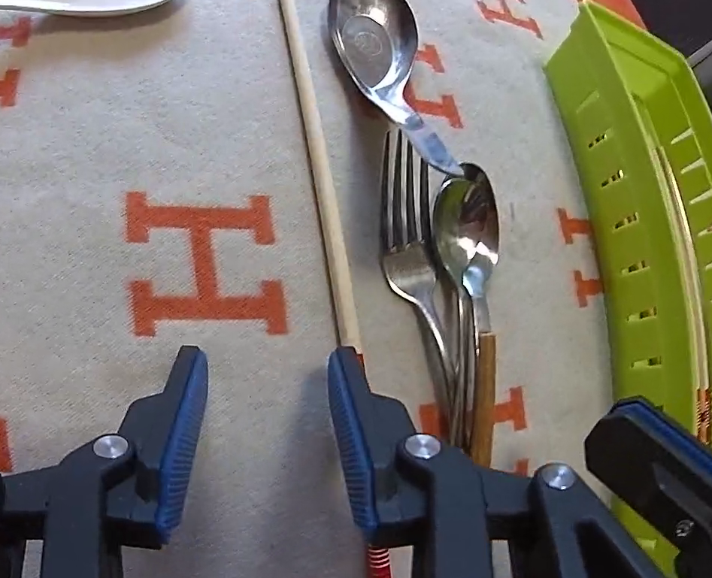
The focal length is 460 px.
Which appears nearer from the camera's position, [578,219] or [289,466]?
[289,466]

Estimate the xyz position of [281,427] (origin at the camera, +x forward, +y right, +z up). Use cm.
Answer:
(13.2, -2.1, -4.1)

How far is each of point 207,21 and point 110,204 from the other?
0.084 meters

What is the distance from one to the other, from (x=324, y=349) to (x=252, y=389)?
25 mm

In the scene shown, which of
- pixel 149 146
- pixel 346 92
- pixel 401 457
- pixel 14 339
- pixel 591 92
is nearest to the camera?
pixel 401 457

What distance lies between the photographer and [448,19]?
19.7 centimetres

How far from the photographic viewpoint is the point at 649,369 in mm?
167

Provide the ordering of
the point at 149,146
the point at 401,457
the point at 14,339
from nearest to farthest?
the point at 401,457 < the point at 14,339 < the point at 149,146

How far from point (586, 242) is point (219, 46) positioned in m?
0.179

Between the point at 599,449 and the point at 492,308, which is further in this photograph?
the point at 492,308

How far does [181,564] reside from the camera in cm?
11.3

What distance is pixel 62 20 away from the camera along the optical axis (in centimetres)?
12.7

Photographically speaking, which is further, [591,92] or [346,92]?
[591,92]

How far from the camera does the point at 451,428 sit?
149 mm

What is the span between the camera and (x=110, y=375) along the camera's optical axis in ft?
0.382

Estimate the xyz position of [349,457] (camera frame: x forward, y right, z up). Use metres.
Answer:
(0.092, 0.000, -0.035)

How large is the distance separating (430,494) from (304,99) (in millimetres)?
135

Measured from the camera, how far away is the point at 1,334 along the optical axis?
0.105 metres

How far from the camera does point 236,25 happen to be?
153 mm

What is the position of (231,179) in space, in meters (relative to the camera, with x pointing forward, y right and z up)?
(0.141, -0.039, 0.035)

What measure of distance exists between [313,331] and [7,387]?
95mm

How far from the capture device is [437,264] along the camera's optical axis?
0.509 feet

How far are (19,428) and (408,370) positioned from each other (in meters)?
0.122
